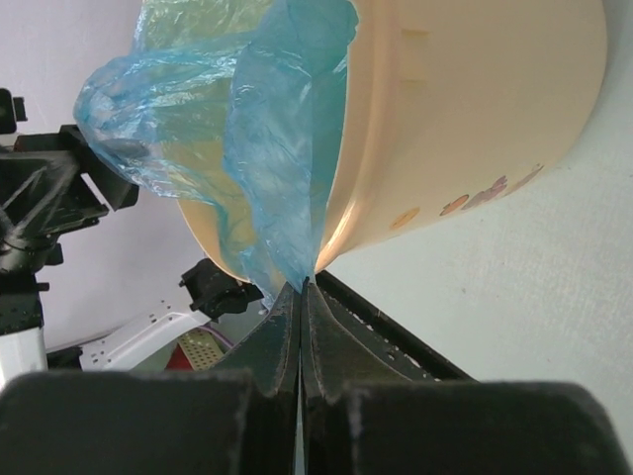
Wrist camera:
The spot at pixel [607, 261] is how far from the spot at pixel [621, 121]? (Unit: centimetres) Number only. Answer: 10.0
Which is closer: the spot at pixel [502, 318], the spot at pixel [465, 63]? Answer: spot at pixel [465, 63]
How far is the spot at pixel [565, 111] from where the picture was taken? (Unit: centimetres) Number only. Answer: 26.7
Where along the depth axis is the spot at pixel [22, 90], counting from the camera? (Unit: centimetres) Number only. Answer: 67.7
